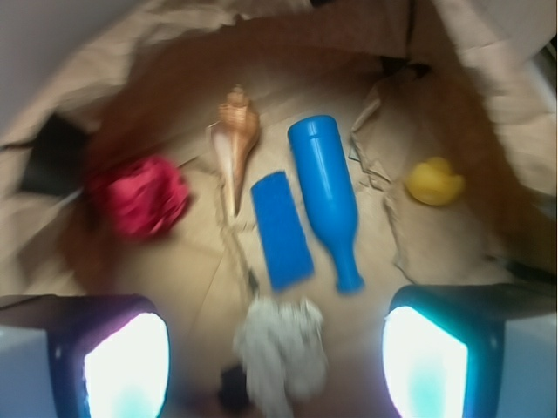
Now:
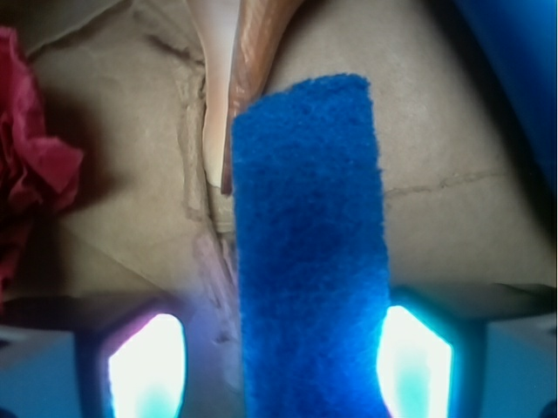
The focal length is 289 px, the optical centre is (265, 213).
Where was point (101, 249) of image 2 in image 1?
[190, 239]
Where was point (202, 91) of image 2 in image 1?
[220, 183]
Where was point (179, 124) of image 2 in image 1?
[213, 194]
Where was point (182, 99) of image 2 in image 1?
[213, 186]
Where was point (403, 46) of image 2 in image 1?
[282, 160]
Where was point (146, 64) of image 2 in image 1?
[200, 176]
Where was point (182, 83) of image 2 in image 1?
[213, 181]
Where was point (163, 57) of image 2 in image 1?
[205, 174]
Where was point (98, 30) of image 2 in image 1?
[182, 166]
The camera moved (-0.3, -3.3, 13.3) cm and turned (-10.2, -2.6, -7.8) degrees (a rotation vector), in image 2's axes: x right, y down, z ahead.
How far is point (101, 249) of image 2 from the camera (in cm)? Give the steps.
Match in image 1: (190, 239)
Lens distortion: small
Corrected for the turn = (190, 239) rotated by (10.2, 2.6, 7.8) degrees = (204, 178)
Shift in x = 204 − 101 = 103 px
Pixels from centre = 204 − 265 = -61 px
Depth = (focal length × move right − pixels from centre × move ahead) ÷ shift = (289 × (-0.3) − (-61) × 13.3) ÷ 103 = (-86.7 − (-811.3)) ÷ 103 = 724.6 ÷ 103 = 7.0 cm
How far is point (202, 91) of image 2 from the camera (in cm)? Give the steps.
Match in image 1: (220, 183)
Lens distortion: small
Corrected for the turn = (220, 183) rotated by (10.2, 2.6, 7.8) degrees = (240, 125)
Shift in x = 240 − 202 = 38 px
Pixels from centre = 240 − 265 = -25 px
Depth = (focal length × move right − pixels from centre × move ahead) ÷ shift = (289 × (-0.3) − (-25) × 13.3) ÷ 38 = (-86.7 − (-332.5)) ÷ 38 = 245.8 ÷ 38 = 6.5 cm
